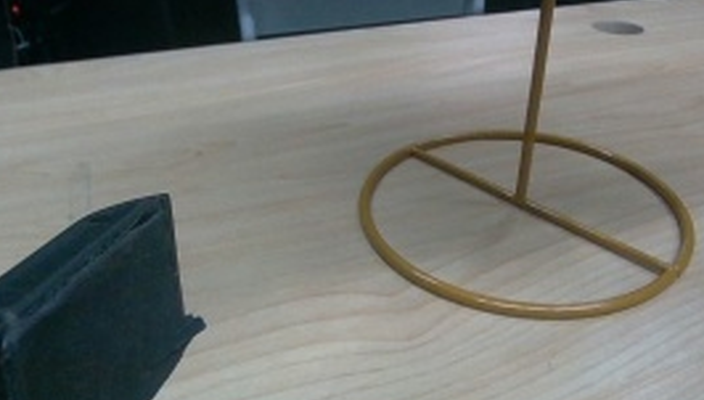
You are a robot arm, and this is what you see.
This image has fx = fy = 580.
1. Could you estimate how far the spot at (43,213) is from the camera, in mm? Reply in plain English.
The distance between the lens and the spot at (43,213) is 296 millimeters.
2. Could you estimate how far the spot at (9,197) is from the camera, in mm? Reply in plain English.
The distance between the lens and the spot at (9,197) is 310 millimeters.
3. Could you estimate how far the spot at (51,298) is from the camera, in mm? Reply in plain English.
The distance between the lens and the spot at (51,298) is 65 millimeters.
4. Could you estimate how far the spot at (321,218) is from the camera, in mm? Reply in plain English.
The distance between the lens and the spot at (321,218) is 281 millimeters.
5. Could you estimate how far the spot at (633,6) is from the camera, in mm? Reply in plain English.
The distance between the lens and the spot at (633,6) is 609 millimeters.
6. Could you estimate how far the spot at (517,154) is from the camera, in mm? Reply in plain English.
The distance between the lens and the spot at (517,154) is 330 millimeters.
